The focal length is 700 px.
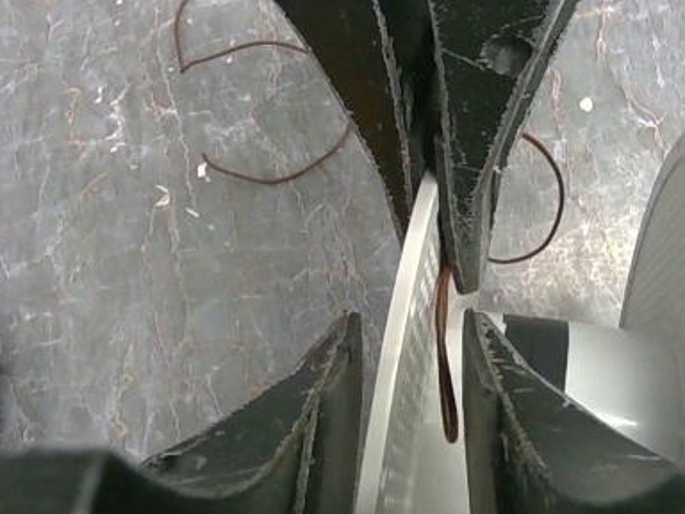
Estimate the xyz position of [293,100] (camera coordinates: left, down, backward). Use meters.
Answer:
(0.025, -0.084, -0.378)

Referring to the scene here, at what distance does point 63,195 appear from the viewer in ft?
1.274

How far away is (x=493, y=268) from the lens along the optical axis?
13.36 inches

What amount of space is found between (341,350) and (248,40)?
1.007 ft

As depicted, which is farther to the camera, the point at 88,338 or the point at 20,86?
the point at 20,86

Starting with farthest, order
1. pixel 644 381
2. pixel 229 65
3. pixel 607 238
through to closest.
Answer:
1. pixel 229 65
2. pixel 607 238
3. pixel 644 381

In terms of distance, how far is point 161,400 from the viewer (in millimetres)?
354

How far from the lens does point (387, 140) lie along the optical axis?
0.437 ft

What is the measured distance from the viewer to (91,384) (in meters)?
0.362

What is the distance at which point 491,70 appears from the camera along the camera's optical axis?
0.357 ft

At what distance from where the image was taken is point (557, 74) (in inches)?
13.99

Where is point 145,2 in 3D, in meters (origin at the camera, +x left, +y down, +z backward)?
(0.111, -0.144, -0.407)

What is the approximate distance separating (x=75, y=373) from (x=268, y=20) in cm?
21.2

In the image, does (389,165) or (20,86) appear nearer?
(389,165)

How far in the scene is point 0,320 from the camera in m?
0.378

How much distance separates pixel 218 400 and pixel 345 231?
103mm

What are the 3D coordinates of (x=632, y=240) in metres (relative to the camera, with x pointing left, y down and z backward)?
(-0.142, -0.008, -0.329)

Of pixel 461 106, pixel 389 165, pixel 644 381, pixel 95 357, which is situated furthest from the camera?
pixel 95 357

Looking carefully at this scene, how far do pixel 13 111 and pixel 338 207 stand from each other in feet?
0.632

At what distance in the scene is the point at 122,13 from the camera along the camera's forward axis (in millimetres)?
408

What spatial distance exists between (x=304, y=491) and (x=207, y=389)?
28.0cm

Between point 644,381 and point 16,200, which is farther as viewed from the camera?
point 16,200

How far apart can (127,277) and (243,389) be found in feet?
0.280
